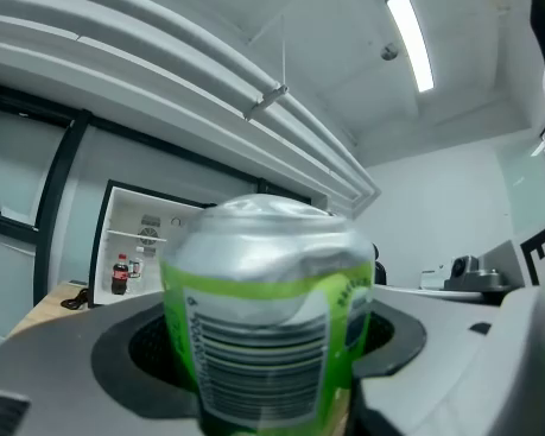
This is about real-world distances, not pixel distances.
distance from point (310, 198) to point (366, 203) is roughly 1.08 m
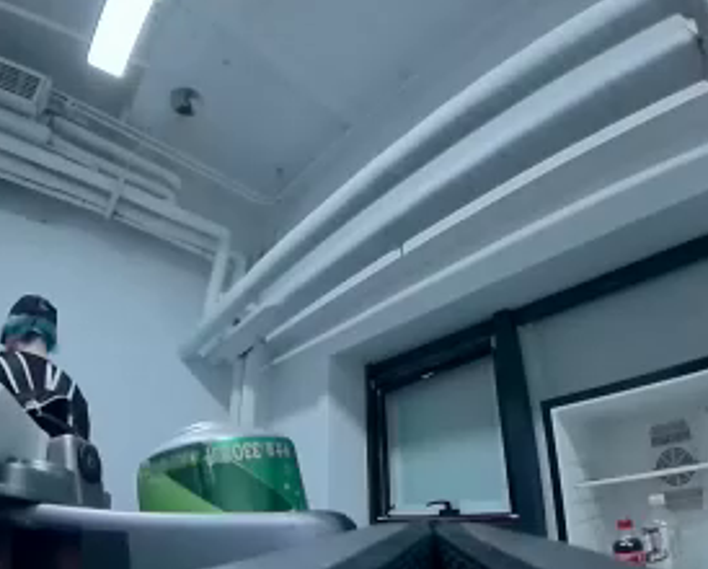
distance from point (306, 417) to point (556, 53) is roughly 1.98 m
